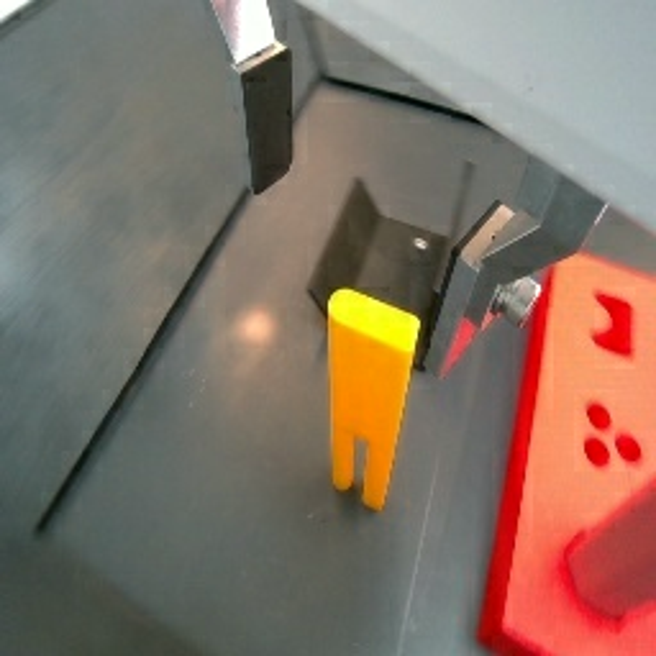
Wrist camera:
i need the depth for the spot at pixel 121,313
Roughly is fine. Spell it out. thirteen inches
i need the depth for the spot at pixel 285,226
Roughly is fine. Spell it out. sixteen inches
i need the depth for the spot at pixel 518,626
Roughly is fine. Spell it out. eight inches
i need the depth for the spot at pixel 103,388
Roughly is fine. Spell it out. thirteen inches
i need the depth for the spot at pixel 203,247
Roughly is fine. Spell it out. fifteen inches
